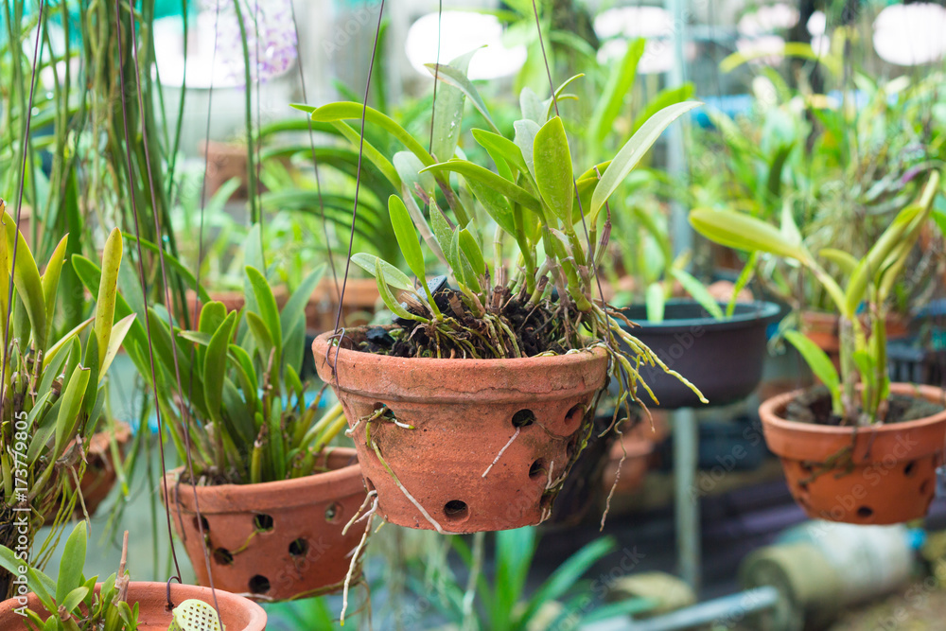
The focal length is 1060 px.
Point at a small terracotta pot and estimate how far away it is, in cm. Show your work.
Position in the image: (465, 430)
Endpoints: (349, 422), (582, 439)
Size in the image = sqrt((582 - 349)^2 + (439 - 422)^2) = 234 px
True size ≈ 16.7 cm
Distance from the camera = focal length * true size / size in the image = 1060 * 16.7 / 234 = 75.6 cm
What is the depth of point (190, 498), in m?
0.870
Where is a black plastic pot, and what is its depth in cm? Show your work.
Position in the image: (703, 351)
Endpoints: (640, 370), (765, 341)
Size in the image = sqrt((765 - 640)^2 + (370 - 341)^2) = 128 px
True size ≈ 13.4 cm
Distance from the camera = focal length * true size / size in the image = 1060 * 13.4 / 128 = 111.0 cm
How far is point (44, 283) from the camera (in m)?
0.790
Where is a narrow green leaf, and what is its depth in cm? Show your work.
Position in the image: (108, 291)
Endpoints: (99, 364), (114, 228)
Size in the image = sqrt((114 - 99)^2 + (364 - 228)^2) = 137 px
True size ≈ 9.7 cm
Distance from the camera = focal length * true size / size in the image = 1060 * 9.7 / 137 = 75.1 cm
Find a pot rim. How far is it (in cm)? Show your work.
Position in the image: (453, 362)
Endpoints: (314, 351), (598, 359)
Size in the image = sqrt((598 - 314)^2 + (359 - 351)^2) = 284 px
True size ≈ 19.8 cm
Distance from the camera = focal length * true size / size in the image = 1060 * 19.8 / 284 = 73.9 cm
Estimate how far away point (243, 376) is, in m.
0.917
